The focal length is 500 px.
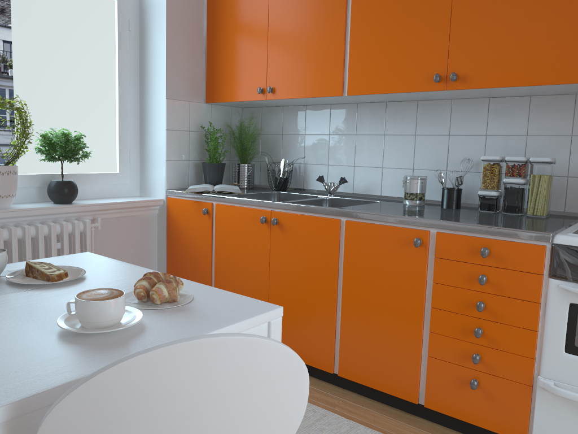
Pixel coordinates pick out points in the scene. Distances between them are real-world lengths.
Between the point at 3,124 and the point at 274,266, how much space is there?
5.15ft

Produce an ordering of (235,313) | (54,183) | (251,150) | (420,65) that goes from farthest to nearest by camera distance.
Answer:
(251,150) → (54,183) → (420,65) → (235,313)

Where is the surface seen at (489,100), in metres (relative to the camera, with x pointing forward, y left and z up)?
(2.48, -1.07, 0.55)

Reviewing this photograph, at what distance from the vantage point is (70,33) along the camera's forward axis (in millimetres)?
2788

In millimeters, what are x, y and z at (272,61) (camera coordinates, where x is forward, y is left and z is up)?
(2876, 7, 862)

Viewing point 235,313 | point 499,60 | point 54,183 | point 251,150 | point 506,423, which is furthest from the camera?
point 251,150

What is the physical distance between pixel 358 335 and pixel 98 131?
1904 mm

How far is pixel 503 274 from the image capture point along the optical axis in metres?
1.86

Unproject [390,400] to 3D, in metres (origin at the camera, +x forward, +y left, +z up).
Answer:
(2.24, -0.52, -0.85)

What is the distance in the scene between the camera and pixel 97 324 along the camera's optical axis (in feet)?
3.10

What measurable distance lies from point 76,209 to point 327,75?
59.8 inches

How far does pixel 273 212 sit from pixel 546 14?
145 centimetres

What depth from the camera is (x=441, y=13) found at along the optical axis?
224cm

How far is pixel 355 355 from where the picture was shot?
90.6 inches

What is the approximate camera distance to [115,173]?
121 inches

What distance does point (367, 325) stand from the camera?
7.38 feet

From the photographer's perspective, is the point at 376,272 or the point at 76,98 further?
the point at 76,98

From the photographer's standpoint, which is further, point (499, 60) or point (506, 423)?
point (499, 60)

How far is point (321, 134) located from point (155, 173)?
1.07m

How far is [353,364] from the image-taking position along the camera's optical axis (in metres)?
2.31

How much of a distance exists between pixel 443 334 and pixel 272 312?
118 centimetres

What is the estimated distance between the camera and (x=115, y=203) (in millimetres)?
2849

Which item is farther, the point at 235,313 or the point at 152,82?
the point at 152,82
